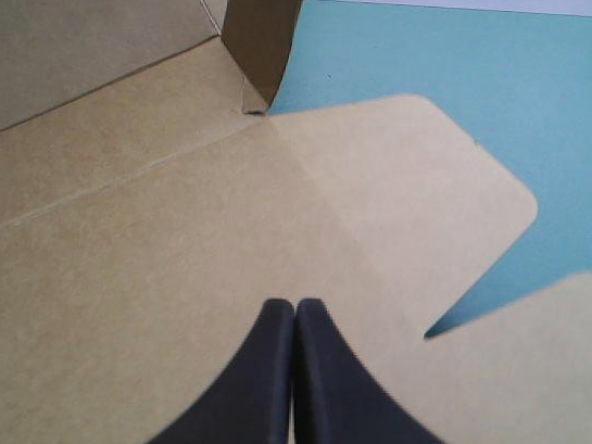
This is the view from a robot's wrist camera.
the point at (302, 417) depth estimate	9.4cm
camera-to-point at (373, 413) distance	7.7cm
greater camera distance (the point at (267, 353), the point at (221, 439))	The point at (267, 353)
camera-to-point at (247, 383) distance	8.5cm
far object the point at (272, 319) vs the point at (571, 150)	The point at (571, 150)
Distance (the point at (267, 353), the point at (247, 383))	1.0cm
